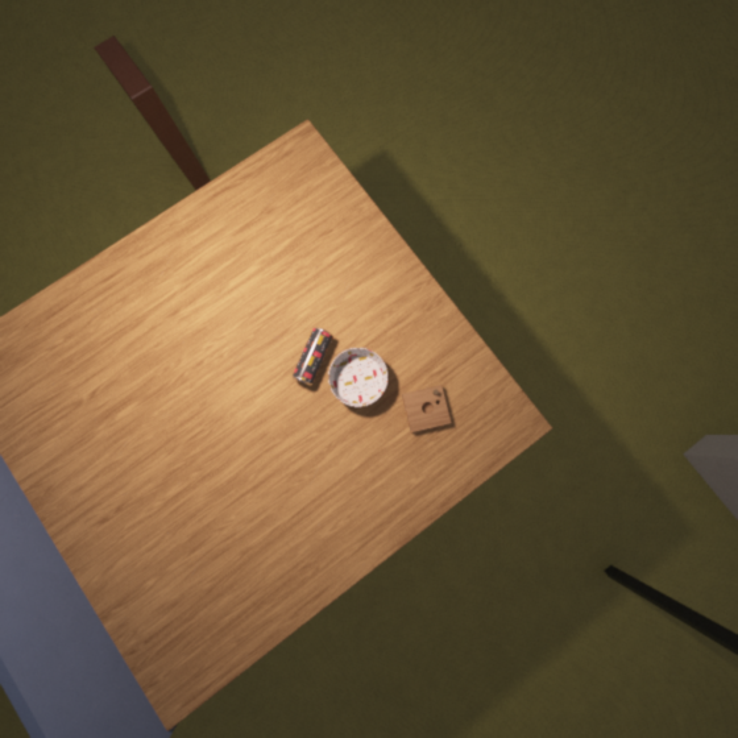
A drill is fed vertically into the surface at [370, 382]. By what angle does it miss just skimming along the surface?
90 degrees
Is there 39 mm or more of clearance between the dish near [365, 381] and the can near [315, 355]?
No
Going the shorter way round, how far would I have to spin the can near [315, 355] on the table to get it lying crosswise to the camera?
67 degrees
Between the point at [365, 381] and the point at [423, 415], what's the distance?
162 mm
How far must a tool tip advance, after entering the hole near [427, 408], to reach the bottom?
16 mm
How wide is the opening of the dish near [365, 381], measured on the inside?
136 mm
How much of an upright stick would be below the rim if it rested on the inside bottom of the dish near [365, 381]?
47 mm
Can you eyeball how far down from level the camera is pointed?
82 degrees
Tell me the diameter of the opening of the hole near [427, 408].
29 mm
